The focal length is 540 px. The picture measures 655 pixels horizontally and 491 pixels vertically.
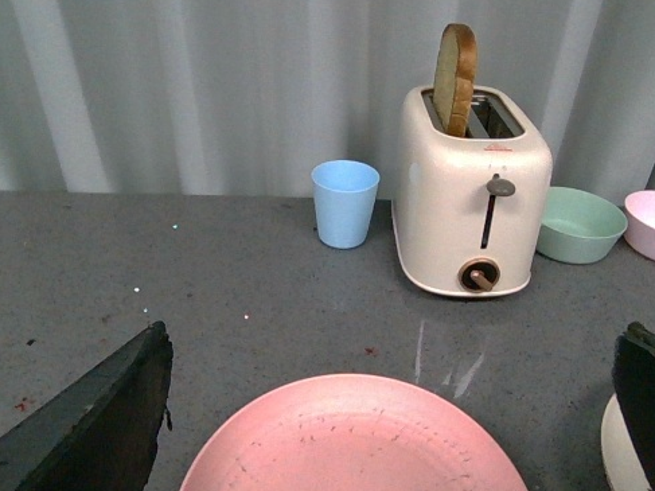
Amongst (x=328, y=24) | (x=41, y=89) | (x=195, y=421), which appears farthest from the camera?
(x=41, y=89)

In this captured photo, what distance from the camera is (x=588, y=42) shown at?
618 mm

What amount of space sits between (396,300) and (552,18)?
0.38m

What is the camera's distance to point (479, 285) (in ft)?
1.72

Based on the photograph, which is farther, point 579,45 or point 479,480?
point 579,45

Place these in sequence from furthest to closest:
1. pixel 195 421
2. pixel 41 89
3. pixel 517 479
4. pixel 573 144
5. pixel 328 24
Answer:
pixel 573 144
pixel 41 89
pixel 328 24
pixel 195 421
pixel 517 479

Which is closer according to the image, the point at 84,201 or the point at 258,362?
the point at 258,362

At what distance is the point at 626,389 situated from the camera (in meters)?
0.09

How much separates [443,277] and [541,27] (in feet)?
1.10

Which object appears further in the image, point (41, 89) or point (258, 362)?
point (41, 89)

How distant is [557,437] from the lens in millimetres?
418

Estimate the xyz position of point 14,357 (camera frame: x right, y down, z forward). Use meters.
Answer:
(-0.277, 0.098, 0.482)

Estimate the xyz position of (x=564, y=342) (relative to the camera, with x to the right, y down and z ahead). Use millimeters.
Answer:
(224, 92, 503)

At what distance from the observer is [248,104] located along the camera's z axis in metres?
0.69

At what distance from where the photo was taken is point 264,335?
50.8 cm

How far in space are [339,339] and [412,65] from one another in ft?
1.16

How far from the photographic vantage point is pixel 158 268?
597 mm

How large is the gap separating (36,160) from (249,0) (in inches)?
14.78

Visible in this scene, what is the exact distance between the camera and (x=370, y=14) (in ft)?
2.07

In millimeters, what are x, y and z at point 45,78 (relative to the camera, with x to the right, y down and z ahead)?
(-338, -200, 643)

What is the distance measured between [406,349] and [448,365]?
0.04m

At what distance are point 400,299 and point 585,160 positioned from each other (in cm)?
37.2

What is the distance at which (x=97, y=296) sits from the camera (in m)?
0.55
